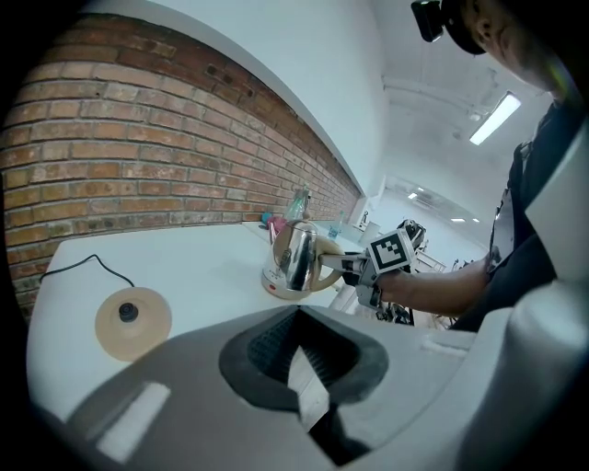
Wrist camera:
<question>Which is at less depth: the spot at pixel x=338, y=206 or the kettle at x=295, y=258? Use a full sentence.</question>
<answer>The nearer to the camera, of the spot at pixel x=338, y=206 and the kettle at x=295, y=258, is the kettle at x=295, y=258.</answer>
<question>Depth-wise, the spot at pixel x=301, y=106 or the spot at pixel x=178, y=170: which comes first? Use a full sentence.</question>
<answer>Between the spot at pixel x=301, y=106 and the spot at pixel x=178, y=170, the one closer to the camera is the spot at pixel x=178, y=170.</answer>
<question>Does the spot at pixel x=205, y=246 lie farther from the camera than the spot at pixel x=372, y=118? Return a boolean.</question>
<answer>False</answer>
<question>Tell me if the spot at pixel x=416, y=202 is nearer to the camera than 1000 cm. Return a boolean.</question>
<answer>True</answer>
<question>I need to know if the spot at pixel x=266, y=162 is closer than 200 cm to the camera. Return a boolean.</question>
<answer>True</answer>
<question>Any idea how far the spot at pixel x=338, y=206 is from the kettle at x=295, y=258? Reply in plain English.</question>
<answer>Straight-line distance, the spot at pixel x=338, y=206 to the kettle at x=295, y=258: 186.3 cm.</answer>
